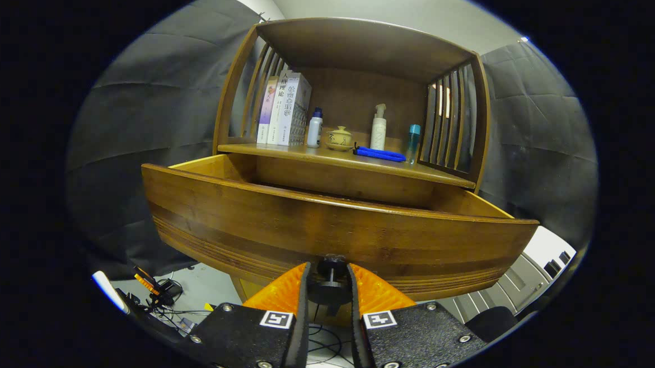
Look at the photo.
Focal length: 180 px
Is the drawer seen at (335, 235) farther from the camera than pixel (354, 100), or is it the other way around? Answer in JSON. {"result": "pixel (354, 100)"}
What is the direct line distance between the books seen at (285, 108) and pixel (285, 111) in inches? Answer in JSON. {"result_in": 0.3}
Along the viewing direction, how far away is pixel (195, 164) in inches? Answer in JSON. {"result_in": 9.9}
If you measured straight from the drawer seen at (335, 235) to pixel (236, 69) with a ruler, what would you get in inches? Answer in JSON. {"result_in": 16.0}
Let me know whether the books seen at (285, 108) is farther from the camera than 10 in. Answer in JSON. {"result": true}
